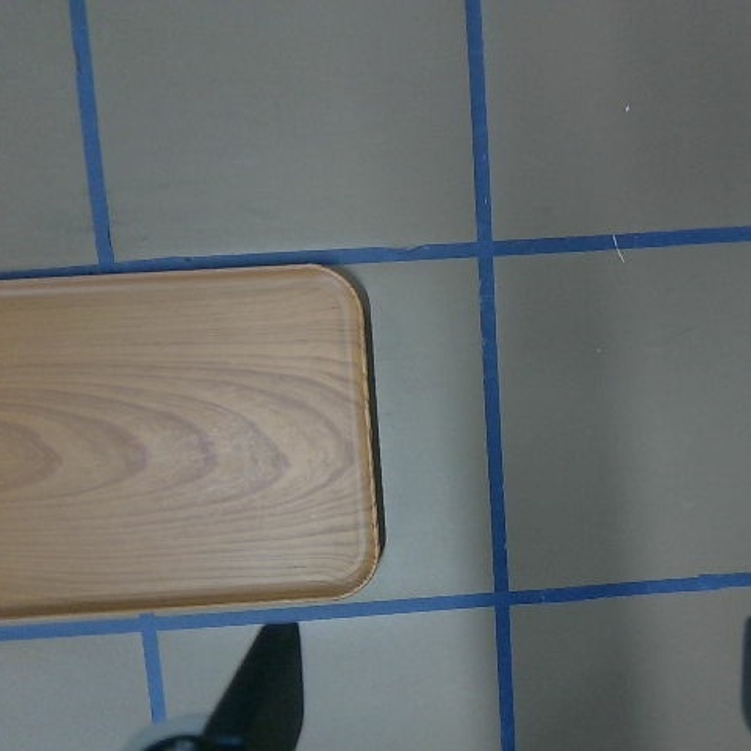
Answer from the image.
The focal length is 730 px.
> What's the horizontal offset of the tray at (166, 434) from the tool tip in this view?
left 0.210 m
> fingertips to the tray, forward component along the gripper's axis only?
0.319 m
